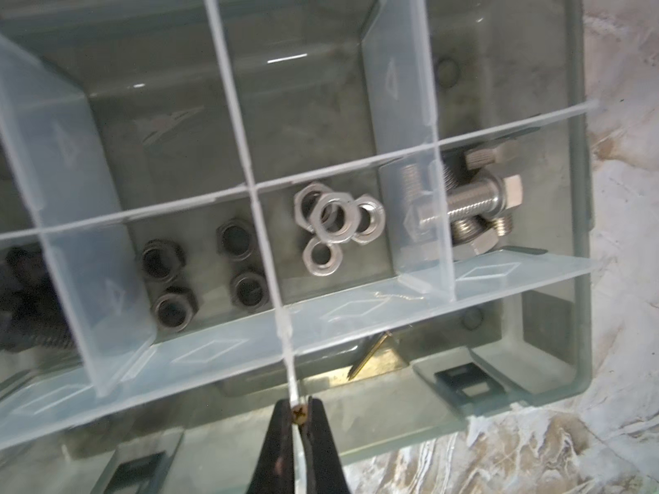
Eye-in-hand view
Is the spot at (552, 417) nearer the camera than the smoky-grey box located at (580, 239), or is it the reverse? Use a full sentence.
Comparing the spot at (552, 417) with the smoky-grey box located at (580, 239), the nearer to the camera is the smoky-grey box located at (580, 239).
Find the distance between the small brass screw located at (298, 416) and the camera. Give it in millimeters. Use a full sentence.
The estimated depth of the small brass screw located at (298, 416) from the camera is 86mm.
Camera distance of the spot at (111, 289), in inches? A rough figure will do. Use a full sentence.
From the lens, the spot at (111, 289) is about 5in away.
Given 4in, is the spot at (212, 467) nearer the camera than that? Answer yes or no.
No
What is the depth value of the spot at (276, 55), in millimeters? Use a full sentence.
The spot at (276, 55) appears at a camera distance of 147mm.
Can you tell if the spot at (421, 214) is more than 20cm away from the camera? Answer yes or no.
No
